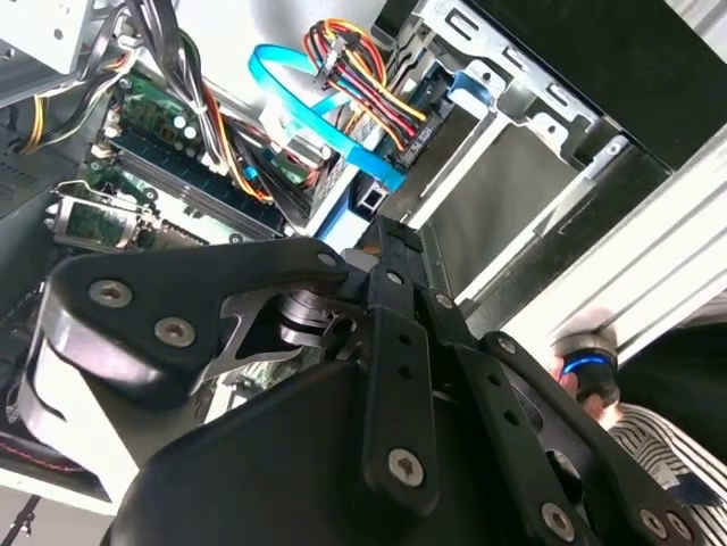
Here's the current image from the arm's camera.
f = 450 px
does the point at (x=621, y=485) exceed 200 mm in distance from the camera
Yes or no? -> no
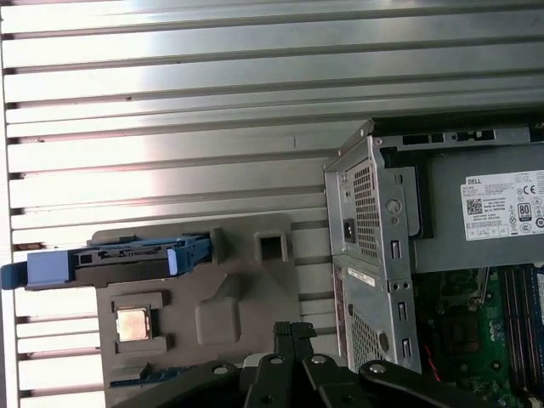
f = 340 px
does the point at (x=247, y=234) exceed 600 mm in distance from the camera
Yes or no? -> no
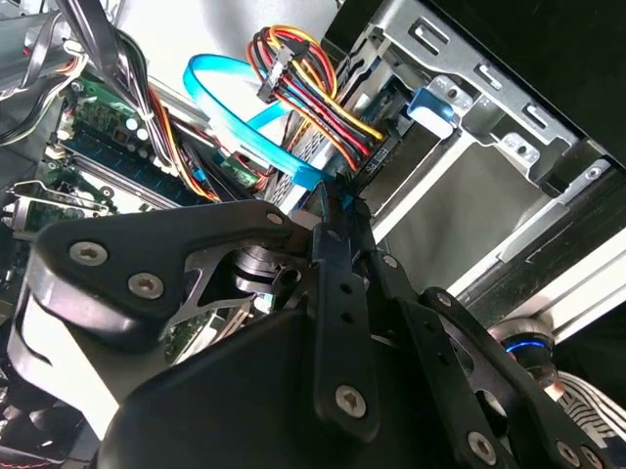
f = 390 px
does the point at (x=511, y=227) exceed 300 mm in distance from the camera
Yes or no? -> no
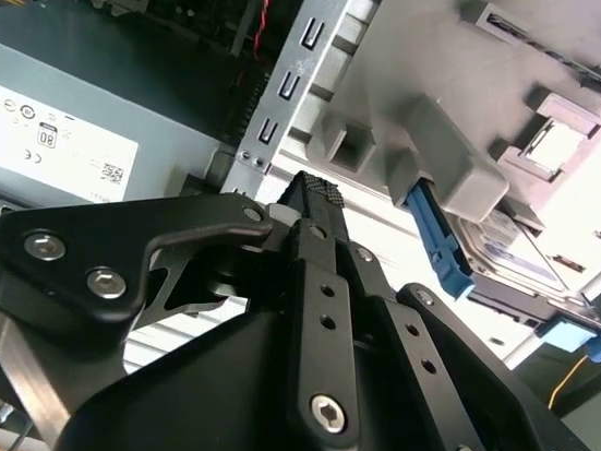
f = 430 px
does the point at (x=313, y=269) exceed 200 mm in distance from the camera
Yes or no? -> no
